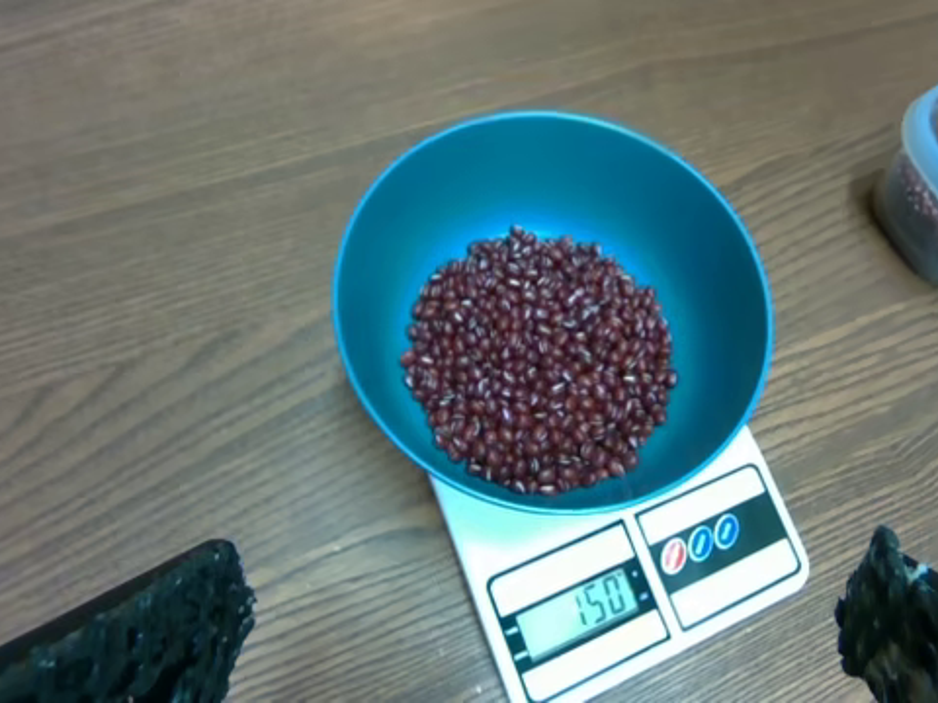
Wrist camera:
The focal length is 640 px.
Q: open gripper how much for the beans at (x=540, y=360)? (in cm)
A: 12.0 cm
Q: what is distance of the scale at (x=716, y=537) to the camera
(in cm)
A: 29.6 cm
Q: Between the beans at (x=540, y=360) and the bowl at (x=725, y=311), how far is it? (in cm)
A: 8.2 cm
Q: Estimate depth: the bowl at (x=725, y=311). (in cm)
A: 27.2 cm
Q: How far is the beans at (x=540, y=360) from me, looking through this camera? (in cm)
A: 27.4 cm
